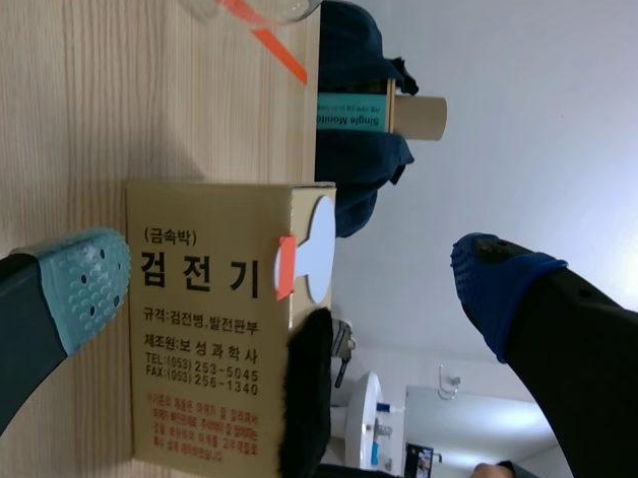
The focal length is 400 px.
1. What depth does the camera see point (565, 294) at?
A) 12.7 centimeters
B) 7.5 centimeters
B)
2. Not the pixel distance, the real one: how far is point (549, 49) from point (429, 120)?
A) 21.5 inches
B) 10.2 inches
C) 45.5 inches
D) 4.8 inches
A)
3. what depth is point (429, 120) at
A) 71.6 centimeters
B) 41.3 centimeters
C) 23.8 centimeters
A)
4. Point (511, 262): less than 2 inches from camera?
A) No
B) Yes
A)
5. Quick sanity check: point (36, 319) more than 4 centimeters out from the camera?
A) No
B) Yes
B)
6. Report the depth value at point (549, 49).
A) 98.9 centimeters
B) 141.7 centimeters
A)
